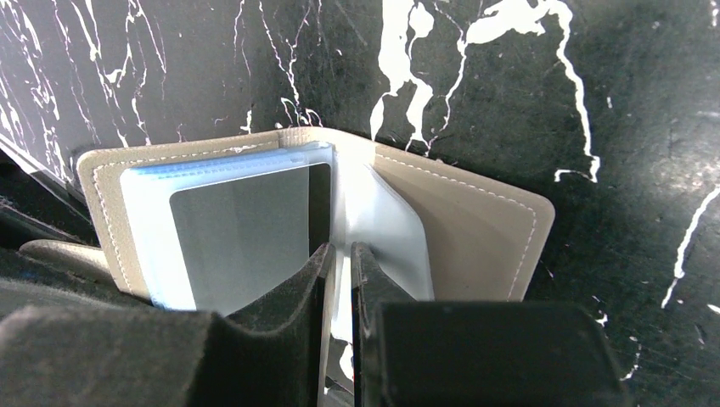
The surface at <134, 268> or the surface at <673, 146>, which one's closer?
the surface at <673, 146>
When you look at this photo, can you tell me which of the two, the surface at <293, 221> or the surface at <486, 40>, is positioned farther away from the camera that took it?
the surface at <293, 221>
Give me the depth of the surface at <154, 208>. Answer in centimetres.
about 10.7 cm
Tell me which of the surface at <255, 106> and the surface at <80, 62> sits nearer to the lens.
the surface at <255, 106>
